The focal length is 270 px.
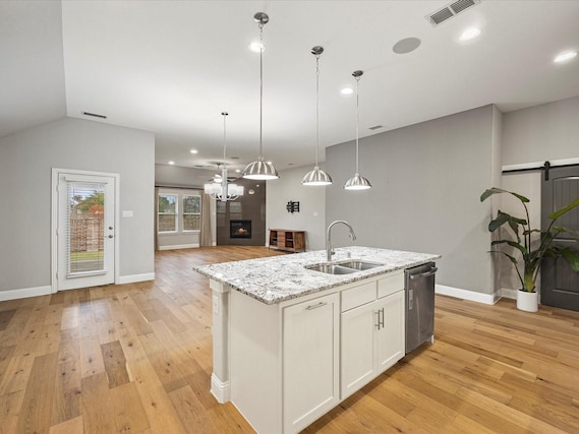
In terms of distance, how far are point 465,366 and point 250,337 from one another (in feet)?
6.81

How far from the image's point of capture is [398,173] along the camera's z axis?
506cm

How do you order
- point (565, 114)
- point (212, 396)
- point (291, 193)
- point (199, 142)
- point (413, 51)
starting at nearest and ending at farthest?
point (212, 396) → point (413, 51) → point (565, 114) → point (199, 142) → point (291, 193)

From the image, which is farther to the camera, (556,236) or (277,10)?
(556,236)

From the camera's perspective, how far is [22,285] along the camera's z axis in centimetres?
430

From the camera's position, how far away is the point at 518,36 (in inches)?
95.5

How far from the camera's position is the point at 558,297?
3.89m

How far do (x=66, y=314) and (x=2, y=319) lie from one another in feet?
2.19

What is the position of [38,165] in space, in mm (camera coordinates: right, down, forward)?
(-4061, -839, 4412)

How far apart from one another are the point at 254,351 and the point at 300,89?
314 cm

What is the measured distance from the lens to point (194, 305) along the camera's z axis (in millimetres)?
4095

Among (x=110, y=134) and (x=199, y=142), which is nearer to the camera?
(x=110, y=134)

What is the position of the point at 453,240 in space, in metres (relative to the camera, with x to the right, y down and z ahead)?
(2.67, 0.38, 4.34)

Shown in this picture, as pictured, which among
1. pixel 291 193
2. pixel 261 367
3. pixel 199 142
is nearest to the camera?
pixel 261 367

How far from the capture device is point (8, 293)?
165 inches

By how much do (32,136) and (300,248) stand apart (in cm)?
684

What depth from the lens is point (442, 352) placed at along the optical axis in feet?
8.90

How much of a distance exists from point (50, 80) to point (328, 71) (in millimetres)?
3218

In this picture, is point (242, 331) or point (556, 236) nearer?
point (242, 331)

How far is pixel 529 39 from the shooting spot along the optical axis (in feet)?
8.10

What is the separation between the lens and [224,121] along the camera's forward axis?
4771 mm

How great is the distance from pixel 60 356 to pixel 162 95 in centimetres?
324

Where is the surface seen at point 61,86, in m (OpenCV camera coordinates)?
(-2.85, -1.63, 3.42)
